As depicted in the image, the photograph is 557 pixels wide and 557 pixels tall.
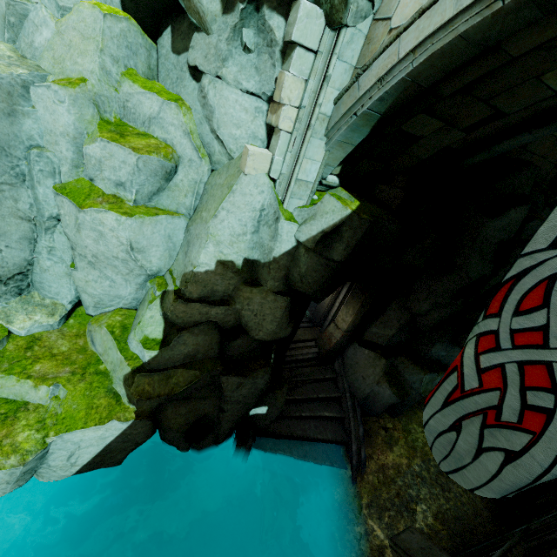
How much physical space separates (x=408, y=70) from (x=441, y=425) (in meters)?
4.83

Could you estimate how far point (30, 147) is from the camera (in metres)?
5.74

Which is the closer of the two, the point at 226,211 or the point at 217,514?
the point at 226,211

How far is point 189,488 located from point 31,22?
38.9 ft

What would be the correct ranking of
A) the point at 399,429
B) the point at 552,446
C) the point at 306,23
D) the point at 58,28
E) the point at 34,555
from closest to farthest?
the point at 552,446 → the point at 306,23 → the point at 58,28 → the point at 34,555 → the point at 399,429

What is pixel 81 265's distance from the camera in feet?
21.6

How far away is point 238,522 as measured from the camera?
7758 mm

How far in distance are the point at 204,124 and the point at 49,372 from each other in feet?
21.1

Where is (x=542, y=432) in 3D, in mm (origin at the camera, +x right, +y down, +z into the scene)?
(2503, 1464, 2639)

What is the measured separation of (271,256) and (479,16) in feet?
14.9

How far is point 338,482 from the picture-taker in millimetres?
8984

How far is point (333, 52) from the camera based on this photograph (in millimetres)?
4422

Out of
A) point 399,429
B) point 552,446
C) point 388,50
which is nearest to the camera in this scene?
point 552,446

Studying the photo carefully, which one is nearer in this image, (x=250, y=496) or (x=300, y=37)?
(x=300, y=37)

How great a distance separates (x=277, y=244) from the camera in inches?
234

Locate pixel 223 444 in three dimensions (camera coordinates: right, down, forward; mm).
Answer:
(-1775, 5325, 8945)

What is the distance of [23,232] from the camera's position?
6.21 m

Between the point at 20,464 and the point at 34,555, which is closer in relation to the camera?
the point at 20,464

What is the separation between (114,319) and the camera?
6.93m

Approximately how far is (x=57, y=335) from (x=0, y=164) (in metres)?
3.90

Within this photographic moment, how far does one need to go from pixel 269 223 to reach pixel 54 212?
15.9ft

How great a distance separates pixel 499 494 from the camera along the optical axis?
10.6ft

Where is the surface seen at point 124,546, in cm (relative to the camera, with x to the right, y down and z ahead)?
(-375, 650, 677)
